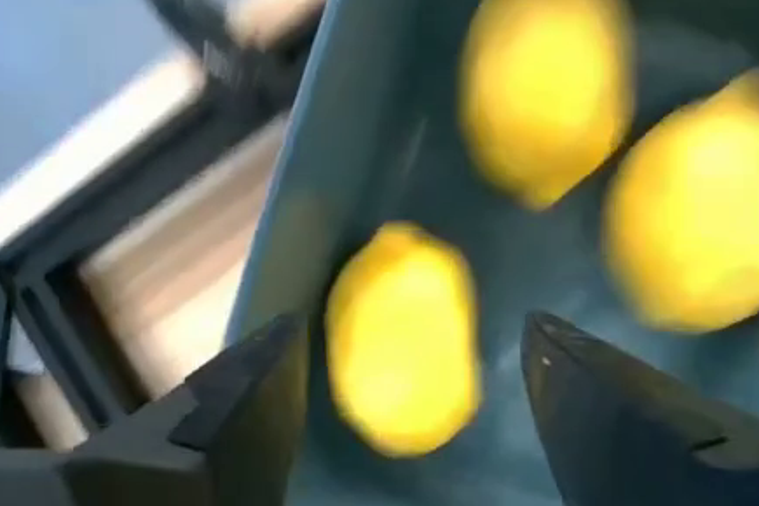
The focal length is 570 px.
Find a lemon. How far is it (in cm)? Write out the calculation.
Location: (398, 318)
Edge pixels: (393, 223), (409, 455)
Size in the image = sqrt((409 - 393)^2 + (455 - 223)^2) = 233 px
True size ≈ 7.1 cm
Distance from the camera = focal length * true size / size in the image = 570 * 7.1 / 233 = 17.4 cm
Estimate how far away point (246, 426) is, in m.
0.068
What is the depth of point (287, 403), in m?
0.086
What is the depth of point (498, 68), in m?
0.156
